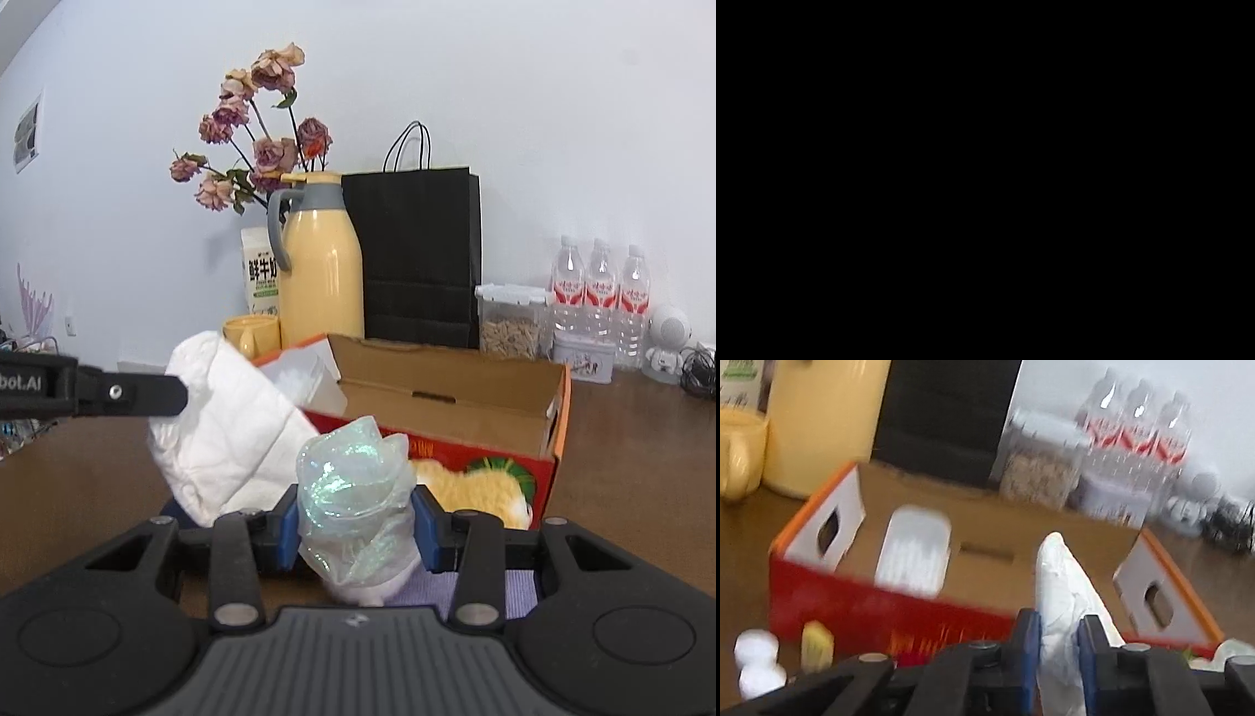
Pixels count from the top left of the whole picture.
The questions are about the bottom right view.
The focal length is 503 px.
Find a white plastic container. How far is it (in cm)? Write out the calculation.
Location: (916, 550)
Edges: (882, 543), (948, 558)
Apparent size = √((948 - 882)² + (558 - 543)²) = 68 px
Physical size ≈ 4.6 cm
Depth = focal length · physical size / apparent size = 503 · 4.6 / 68 = 34.0 cm
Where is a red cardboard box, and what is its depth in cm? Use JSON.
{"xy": [876, 603], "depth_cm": 29.7}
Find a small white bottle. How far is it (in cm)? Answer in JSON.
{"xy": [758, 660], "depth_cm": 26.6}
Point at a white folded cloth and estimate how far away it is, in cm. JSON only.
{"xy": [1064, 644], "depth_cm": 14.8}
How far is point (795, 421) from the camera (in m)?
0.492
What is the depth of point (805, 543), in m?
0.338
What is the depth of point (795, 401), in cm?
48.6
